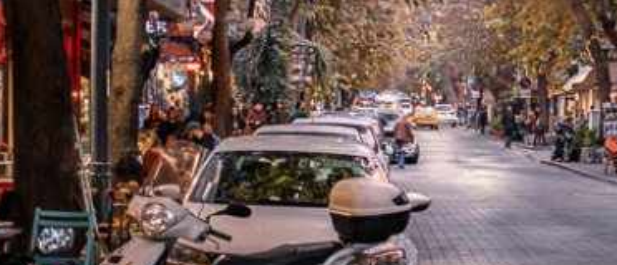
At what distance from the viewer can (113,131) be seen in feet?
51.6

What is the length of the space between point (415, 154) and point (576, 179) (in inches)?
279

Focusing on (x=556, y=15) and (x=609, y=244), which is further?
(x=556, y=15)

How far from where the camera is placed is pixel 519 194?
99.5 feet

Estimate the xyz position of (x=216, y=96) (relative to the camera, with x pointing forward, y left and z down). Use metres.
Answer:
(29.27, 1.76, -0.69)

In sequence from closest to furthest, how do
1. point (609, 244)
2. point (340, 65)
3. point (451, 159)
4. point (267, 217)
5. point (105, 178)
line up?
point (267, 217) < point (105, 178) < point (609, 244) < point (451, 159) < point (340, 65)

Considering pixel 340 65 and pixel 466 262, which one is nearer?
pixel 466 262

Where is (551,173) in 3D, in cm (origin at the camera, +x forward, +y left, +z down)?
(4286, -698, 117)

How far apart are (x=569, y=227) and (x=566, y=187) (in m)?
12.4

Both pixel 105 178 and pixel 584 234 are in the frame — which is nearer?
pixel 105 178

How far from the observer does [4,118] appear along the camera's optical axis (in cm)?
2546

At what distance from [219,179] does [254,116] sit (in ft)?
76.1

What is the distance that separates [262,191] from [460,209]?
46.5 feet

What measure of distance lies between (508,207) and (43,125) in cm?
1532

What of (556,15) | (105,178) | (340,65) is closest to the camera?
(105,178)

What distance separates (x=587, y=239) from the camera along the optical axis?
19562 millimetres

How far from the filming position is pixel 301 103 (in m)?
50.7

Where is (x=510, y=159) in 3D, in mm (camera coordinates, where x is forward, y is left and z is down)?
(53114, -7157, 971)

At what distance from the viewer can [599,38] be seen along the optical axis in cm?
4699

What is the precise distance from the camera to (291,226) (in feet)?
33.4

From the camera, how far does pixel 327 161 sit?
1198 centimetres

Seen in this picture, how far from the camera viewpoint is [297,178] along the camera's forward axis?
11799 mm

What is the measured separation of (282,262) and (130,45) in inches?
329
